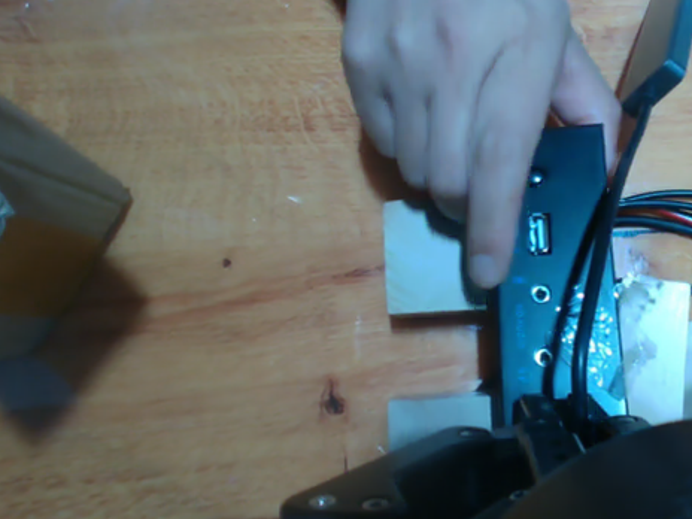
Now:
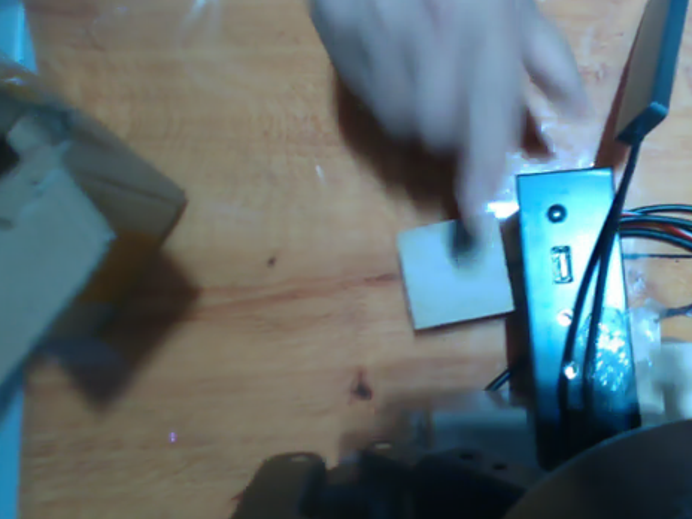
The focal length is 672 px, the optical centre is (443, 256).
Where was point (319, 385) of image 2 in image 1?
[286, 399]
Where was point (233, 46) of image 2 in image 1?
[179, 30]
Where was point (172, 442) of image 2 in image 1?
[119, 474]
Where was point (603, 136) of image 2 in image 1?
hidden
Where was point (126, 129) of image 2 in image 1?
[63, 125]
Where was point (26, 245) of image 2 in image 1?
out of view
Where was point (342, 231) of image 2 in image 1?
[305, 224]
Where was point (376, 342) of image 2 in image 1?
[349, 346]
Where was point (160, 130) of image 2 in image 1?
[100, 124]
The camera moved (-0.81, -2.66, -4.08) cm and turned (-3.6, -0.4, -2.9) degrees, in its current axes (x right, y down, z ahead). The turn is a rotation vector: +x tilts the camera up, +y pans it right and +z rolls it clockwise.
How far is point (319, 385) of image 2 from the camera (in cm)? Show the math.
Same point in image 1: (286, 399)
Lens distortion: small
With the camera's turn undone = (286, 399) rotated by (3.6, 0.4, 2.9) degrees = (287, 347)
Shift in y = 347 - 385 = -38 px
Pixels from centre = 347 - 256 = 91 px
Depth = (focal length × move down - pixels from centre × move ahead) / shift = (672 × (-2.66) - 91 × (-4.08)) / (-38) = (-1787.52 - (-371.28)) / (-38) = -1416.24 / (-38) = 37.3 cm
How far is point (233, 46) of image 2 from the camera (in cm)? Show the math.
Same point in image 1: (179, 30)
Lens distortion: small
With the camera's turn undone = (179, 30) rotated by (3.6, 0.4, 2.9) degrees = (191, -31)
Shift in y = -31 - 46 = -77 px
Pixels from centre = -31 - 256 = -287 px
Depth = (focal length × move down - pixels from centre × move ahead) / shift = (672 × (-2.66) - (-287) × (-4.08)) / (-77) = (-1787.52 - 1170.96) / (-77) = -2958.48 / (-77) = 38.4 cm
